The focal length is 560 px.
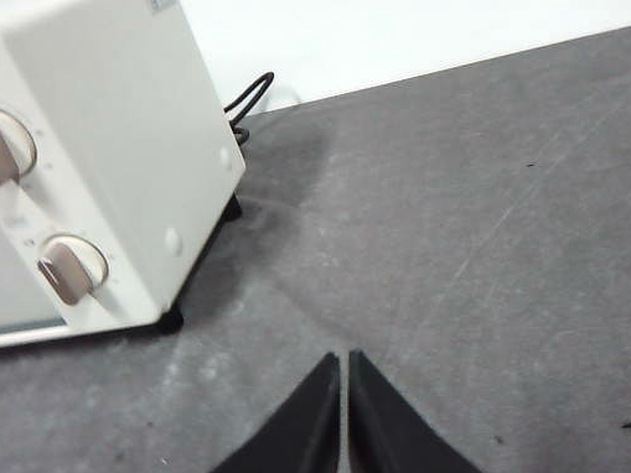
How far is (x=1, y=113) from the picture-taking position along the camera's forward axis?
27.3 cm

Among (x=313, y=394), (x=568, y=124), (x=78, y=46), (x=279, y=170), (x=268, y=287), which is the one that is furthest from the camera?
(x=279, y=170)

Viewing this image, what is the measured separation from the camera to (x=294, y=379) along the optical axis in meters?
0.307

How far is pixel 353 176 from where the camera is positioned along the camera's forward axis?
49.7cm

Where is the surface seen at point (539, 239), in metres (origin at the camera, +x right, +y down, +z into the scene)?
(0.140, 0.002, 0.345)

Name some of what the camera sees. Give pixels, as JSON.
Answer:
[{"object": "black cable", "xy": [264, 81]}]

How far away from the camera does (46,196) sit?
0.299m

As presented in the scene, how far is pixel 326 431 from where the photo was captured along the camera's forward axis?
94 mm

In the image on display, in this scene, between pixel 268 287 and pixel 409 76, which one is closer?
pixel 268 287

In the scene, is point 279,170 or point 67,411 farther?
point 279,170

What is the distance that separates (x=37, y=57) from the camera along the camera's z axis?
0.897ft

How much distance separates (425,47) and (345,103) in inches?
4.51

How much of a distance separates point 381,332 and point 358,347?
1.6 cm

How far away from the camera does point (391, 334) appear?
0.314 metres

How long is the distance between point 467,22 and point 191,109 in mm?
375

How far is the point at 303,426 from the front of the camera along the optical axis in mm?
88

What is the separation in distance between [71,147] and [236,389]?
0.505ft

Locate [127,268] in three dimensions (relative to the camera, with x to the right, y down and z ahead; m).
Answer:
(-0.105, 0.018, 0.320)
